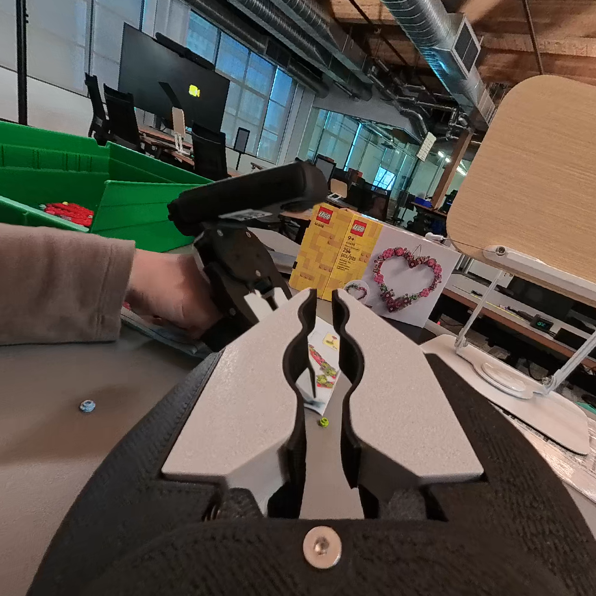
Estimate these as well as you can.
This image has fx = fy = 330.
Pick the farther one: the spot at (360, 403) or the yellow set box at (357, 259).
the yellow set box at (357, 259)
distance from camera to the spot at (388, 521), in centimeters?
5.0 centimeters
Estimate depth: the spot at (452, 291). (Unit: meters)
1.585 meters
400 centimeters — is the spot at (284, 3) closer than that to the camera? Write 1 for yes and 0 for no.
0
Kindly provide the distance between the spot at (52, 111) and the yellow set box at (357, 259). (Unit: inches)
249.6 inches
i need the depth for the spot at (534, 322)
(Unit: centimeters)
143.4 centimeters
